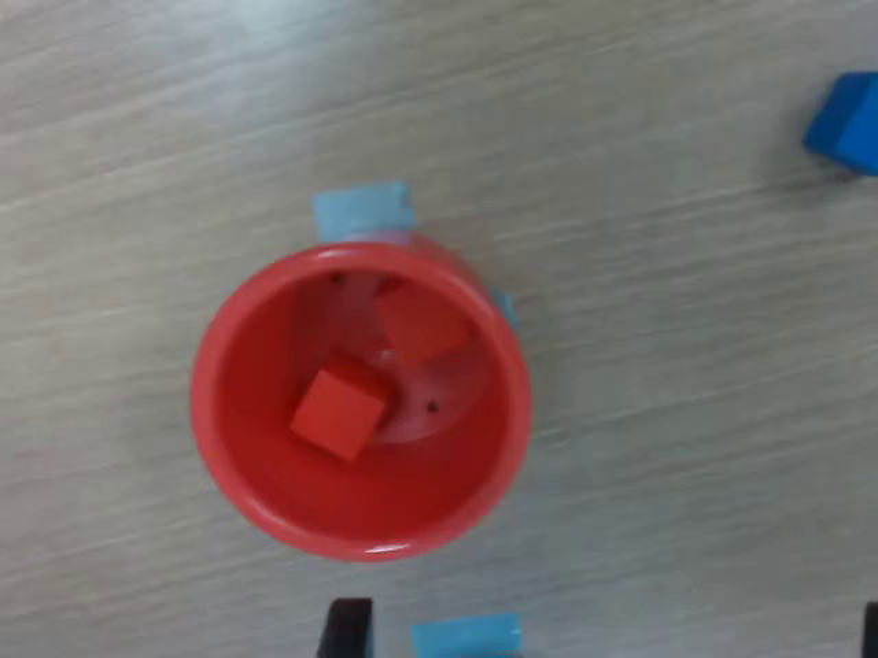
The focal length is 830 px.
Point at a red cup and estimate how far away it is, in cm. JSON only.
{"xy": [446, 455], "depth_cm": 28.5}
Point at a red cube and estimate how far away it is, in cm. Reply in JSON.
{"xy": [346, 403], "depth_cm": 27.7}
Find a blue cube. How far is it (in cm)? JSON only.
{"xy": [843, 133], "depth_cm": 25.2}
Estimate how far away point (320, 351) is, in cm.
30.0
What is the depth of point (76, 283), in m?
0.303
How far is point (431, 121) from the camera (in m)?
0.281
